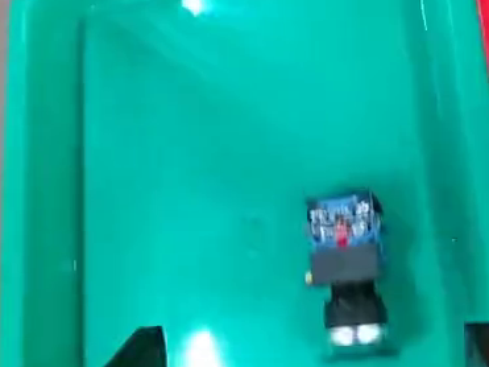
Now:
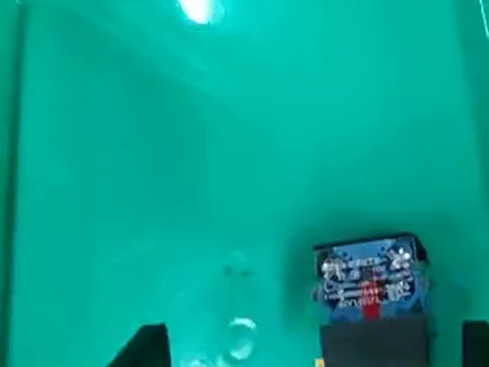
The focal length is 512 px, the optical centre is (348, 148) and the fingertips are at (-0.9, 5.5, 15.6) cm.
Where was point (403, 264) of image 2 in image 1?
[364, 211]
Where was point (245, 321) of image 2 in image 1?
[259, 250]
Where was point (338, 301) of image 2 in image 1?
[320, 236]
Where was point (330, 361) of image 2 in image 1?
[315, 276]
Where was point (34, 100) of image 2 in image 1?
[94, 94]
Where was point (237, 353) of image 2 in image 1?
[254, 271]
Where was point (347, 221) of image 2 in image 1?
[327, 178]
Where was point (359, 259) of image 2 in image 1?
[334, 208]
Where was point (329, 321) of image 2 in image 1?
[315, 250]
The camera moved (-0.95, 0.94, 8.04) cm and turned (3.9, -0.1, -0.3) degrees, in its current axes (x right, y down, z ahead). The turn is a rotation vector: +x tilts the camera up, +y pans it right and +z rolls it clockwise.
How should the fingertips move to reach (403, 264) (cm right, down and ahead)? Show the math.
Match in image 1: (364, 211)
Lens distortion: small
Corrected for the turn = (364, 211) rotated by (-3.9, 0.1, 0.3) degrees = (365, 247)
Disparity in x = 365 - 403 = -38 px
Pixels from centre = 365 - 348 = 17 px
Depth = (focal length · move right - pixels from centre · move ahead) / disparity = (512 · (-0.95) - 17 · 8.04) / (-38) = (-486.4 - 136.68) / (-38) = -623.08 / (-38) = 16.4 cm
Right of the camera = (x - centre x) · depth / focal length = (403 - 348) · 16.4 / 512 = 1.8 cm
Down from the camera = (y - centre y) · depth / focal length = (264 - 148) · 16.4 / 512 = 3.7 cm
Offset = (right, down, depth) - fingertips = (1.8, 3.7, 16.4) - (-0.9, 5.5, 15.6) = (2.7, -1.8, 0.8) cm
Between the fingers? maybe
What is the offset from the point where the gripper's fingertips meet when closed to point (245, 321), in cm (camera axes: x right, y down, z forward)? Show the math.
Match in image 1: (259, 250)
Lens distortion: small
Corrected for the turn = (259, 250) rotated by (-3.9, 0.1, 0.3) degrees = (258, 286)
Disparity in y = 286 - 321 = -35 px
Pixels from centre = 286 - 148 = 138 px
Depth = (focal length · move down - pixels from centre · move ahead) / disparity = (512 · 0.94 - 138 · 8.04) / (-35) = (481.28 - 1109.52) / (-35) = -628.24 / (-35) = 17.9 cm
Right of the camera = (x - centre x) · depth / focal length = (245 - 348) · 17.9 / 512 = -3.6 cm
Down from the camera = (y - centre y) · depth / focal length = (321 - 148) · 17.9 / 512 = 6.0 cm
Offset = (right, down, depth) - fingertips = (-3.6, 6.0, 17.9) - (-0.9, 5.5, 15.6) = (-2.7, 0.5, 2.3) cm
Between the fingers? no
